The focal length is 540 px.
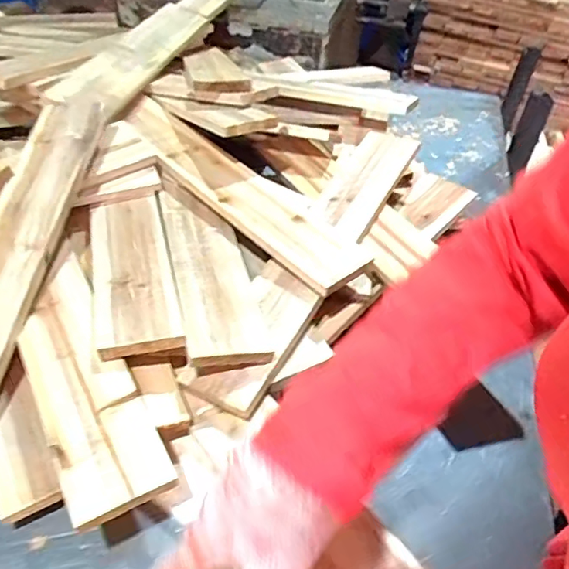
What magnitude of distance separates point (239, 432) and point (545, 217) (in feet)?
1.05

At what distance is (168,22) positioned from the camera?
0.98 meters

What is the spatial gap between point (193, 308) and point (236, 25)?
0.87m

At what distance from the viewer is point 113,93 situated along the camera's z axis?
750 millimetres

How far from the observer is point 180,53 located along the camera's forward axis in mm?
1018

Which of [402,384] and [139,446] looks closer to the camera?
[402,384]

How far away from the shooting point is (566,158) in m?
0.30

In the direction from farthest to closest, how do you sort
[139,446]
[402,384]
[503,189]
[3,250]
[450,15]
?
[450,15], [503,189], [3,250], [139,446], [402,384]

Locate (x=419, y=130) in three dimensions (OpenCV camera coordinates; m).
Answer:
(0.257, -0.294, 1.038)

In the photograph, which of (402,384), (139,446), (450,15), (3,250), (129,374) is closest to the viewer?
(402,384)

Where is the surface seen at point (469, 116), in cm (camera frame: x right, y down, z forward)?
(37.2, -33.8, 109.2)

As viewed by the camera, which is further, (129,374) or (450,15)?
(450,15)

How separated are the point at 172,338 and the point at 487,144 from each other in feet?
2.44

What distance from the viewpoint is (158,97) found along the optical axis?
2.738 feet

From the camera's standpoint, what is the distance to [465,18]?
5.801ft

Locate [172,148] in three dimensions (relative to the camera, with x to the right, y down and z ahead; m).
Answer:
(-0.149, -0.181, 0.721)

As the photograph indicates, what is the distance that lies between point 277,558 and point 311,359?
0.29 metres

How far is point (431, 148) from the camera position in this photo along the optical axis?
974mm

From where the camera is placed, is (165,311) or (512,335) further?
(165,311)

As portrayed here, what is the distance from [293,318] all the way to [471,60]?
1.66m

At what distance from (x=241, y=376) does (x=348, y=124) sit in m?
0.54

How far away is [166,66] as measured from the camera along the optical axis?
91.1cm

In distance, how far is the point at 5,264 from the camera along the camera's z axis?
1.816ft
